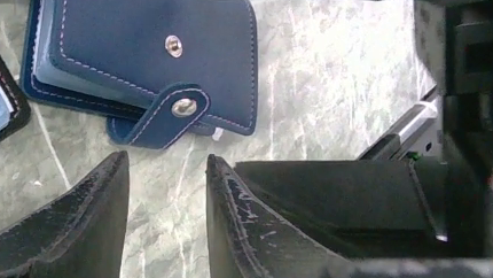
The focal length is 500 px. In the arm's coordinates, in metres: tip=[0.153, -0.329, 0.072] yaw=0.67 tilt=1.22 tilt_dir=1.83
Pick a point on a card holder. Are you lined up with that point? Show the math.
Card holder: pixel (140, 51)
Where the gripper would land if it went straight down: (58, 165)
Error right in the image ≈ 0.014 m
Error up in the image ≈ 0.043 m
Image right, in the arm's axes = (cos(yaw), sin(yaw)) = (cos(0.67), sin(0.67)) = (0.784, 0.621)
Image up, in the arm's axes = (-sin(yaw), cos(yaw)) = (-0.621, 0.784)
Move = error right * image right + error up * image up = 0.014 * (0.784, 0.621) + 0.043 * (-0.621, 0.784) = (-0.016, 0.042) m
Goal = tip + move = (0.153, -0.329) + (-0.016, 0.042) = (0.137, -0.287) m
Length of the move = sqrt((-0.016)^2 + 0.042^2) = 0.045 m
Lined up (within 0.02 m)? 0.045 >= 0.02, so no
